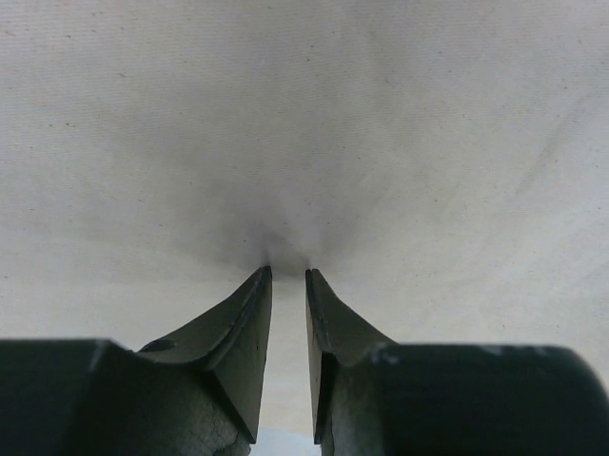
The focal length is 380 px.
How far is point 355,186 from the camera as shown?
0.124 metres

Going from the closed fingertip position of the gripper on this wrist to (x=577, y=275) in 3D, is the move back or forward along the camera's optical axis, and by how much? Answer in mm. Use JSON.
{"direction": "forward", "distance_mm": 26}

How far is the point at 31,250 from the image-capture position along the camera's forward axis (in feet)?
0.424

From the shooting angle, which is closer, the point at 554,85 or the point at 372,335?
the point at 372,335

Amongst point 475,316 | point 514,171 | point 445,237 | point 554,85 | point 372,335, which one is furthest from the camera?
point 475,316

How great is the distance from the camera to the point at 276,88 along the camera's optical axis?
0.097 meters

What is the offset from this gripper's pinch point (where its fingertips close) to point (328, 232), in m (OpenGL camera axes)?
(0.015, 0.017, 0.012)

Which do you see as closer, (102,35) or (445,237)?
(102,35)

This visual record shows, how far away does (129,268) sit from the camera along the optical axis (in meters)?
0.141

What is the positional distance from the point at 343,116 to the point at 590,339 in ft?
0.756

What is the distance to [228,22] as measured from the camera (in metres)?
0.085

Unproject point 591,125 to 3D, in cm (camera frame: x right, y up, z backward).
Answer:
(9.0, 3.3, -11.5)

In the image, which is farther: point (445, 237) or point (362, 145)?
point (445, 237)

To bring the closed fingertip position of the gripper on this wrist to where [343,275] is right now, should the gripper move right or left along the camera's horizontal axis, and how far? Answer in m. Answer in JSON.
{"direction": "right", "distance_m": 0.022}

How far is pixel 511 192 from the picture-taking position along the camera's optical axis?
0.435 ft

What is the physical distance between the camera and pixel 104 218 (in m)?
0.122

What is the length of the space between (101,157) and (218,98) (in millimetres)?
39

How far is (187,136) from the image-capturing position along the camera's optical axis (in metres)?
0.104

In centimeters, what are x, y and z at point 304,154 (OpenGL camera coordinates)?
(0.1, 2.3, -11.3)

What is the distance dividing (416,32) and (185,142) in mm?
67

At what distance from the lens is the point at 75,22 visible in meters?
0.082

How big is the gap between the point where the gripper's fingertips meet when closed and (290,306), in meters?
0.026

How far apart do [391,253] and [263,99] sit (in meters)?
0.081

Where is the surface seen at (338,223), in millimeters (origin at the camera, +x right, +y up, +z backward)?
(13, 3, -135)

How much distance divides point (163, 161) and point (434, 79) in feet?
0.261

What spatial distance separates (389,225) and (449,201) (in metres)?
0.023

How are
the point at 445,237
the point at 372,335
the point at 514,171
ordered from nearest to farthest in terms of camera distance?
the point at 372,335 < the point at 514,171 < the point at 445,237
